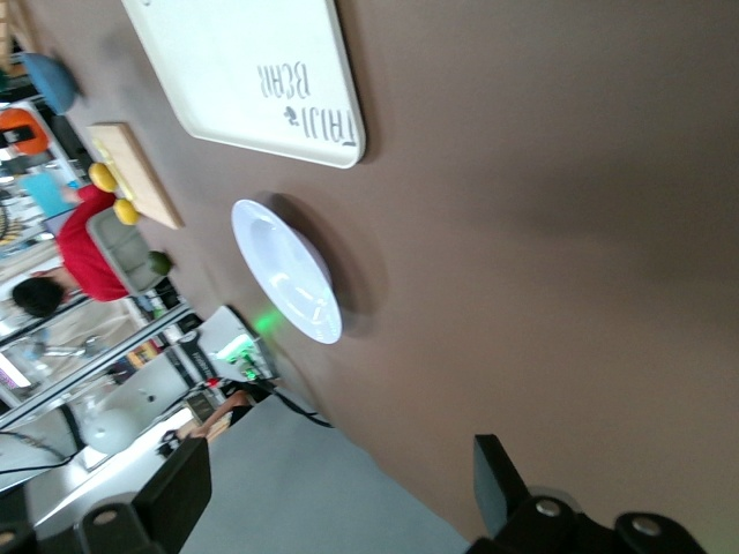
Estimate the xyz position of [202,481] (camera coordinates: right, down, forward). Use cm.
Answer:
(-5.4, 6.5, 14.2)

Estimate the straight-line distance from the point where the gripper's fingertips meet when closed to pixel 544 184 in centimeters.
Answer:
19.1

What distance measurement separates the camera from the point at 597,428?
34.9cm

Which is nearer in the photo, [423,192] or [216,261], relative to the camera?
[423,192]

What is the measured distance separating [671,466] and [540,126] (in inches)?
10.11

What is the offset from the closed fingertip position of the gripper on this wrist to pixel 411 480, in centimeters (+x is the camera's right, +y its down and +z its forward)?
(8.1, 30.2, 63.4)

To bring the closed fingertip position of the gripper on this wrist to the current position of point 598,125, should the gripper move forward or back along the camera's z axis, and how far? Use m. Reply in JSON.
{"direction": "forward", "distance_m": 0.059}

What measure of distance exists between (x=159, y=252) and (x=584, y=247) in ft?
4.65

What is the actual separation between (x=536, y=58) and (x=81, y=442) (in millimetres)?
1008

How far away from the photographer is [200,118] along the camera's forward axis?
1.901 feet

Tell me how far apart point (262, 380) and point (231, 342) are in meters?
0.13

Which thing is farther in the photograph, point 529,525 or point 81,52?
point 81,52

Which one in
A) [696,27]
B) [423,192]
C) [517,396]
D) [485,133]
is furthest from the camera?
[517,396]

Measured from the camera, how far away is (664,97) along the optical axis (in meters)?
0.20

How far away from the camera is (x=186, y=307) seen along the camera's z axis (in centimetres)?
167.5

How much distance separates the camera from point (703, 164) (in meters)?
0.20

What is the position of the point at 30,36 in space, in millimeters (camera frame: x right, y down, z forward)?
(-778, -553, 1012)

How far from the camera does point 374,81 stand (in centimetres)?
32.1

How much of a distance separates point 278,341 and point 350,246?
516 millimetres

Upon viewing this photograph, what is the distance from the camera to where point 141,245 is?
206.1 cm

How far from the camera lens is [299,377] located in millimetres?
986

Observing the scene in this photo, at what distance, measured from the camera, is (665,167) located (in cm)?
21.1

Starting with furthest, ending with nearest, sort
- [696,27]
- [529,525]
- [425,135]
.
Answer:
[425,135]
[696,27]
[529,525]

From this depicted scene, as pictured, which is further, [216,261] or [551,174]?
[216,261]

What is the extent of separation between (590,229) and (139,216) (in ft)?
4.56

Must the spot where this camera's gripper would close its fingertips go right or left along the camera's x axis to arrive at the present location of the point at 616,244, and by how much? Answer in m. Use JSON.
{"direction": "right", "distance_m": 0.149}

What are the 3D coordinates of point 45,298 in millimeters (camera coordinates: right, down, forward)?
(-1481, 88, 2006)
